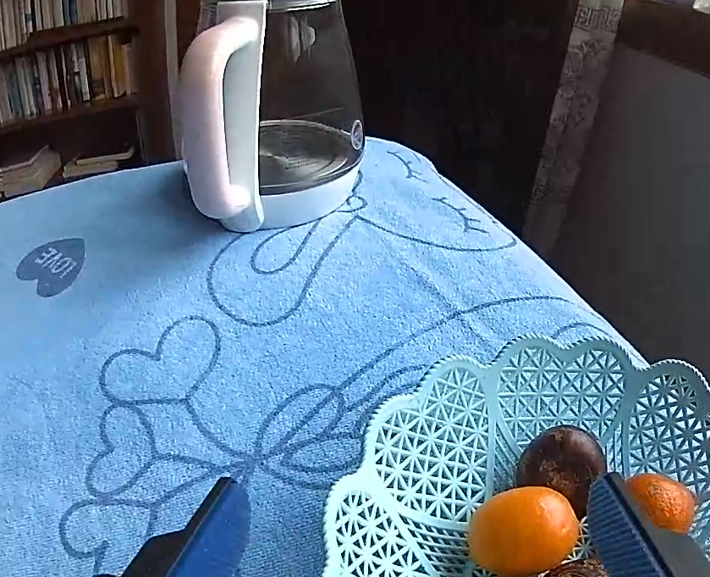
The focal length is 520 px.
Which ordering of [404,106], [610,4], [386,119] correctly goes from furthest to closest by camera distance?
[386,119] > [404,106] > [610,4]

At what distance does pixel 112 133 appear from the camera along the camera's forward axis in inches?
62.44

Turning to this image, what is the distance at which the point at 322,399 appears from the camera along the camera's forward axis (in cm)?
26.1

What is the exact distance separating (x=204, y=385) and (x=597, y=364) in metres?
0.199

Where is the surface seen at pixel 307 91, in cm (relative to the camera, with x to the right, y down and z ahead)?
(-3.7, -14.4, 36.3)

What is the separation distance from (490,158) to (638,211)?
366mm

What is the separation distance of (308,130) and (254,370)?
0.188m

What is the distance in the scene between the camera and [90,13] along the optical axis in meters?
1.311

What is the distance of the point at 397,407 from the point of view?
19.5 cm

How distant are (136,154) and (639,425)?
5.718 feet

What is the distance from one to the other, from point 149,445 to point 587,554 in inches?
8.32

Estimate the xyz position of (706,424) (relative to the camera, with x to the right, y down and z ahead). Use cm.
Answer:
(16.6, 6.2, 20.0)

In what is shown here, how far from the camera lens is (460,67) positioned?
1.158 metres

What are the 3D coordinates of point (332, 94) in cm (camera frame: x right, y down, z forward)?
(-1.9, -14.6, 37.4)

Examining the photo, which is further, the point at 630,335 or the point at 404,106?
the point at 404,106

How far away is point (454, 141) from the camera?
1.227 meters

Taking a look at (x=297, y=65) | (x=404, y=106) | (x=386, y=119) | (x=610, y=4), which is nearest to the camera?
(x=297, y=65)

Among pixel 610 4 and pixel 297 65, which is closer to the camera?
pixel 297 65

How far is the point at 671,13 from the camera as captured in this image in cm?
70.3

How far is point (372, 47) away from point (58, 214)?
1503 mm

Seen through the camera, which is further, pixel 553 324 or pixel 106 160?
pixel 106 160

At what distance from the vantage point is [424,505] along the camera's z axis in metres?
0.195

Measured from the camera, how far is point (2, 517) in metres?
0.195
